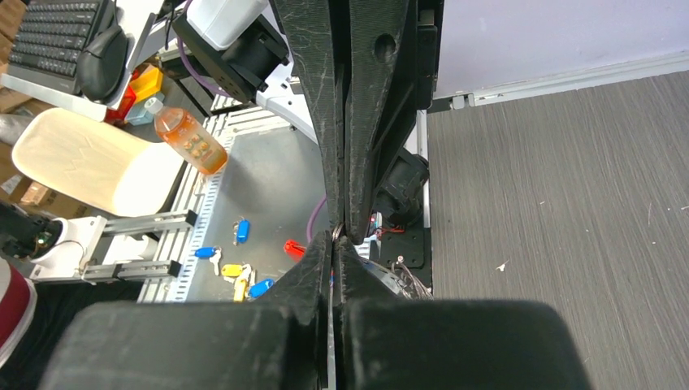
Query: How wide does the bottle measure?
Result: 7.3 cm
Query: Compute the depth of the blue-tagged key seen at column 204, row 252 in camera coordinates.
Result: 70.7 cm
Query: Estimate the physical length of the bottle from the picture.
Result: 20.1 cm
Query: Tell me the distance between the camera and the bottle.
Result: 71.1 cm
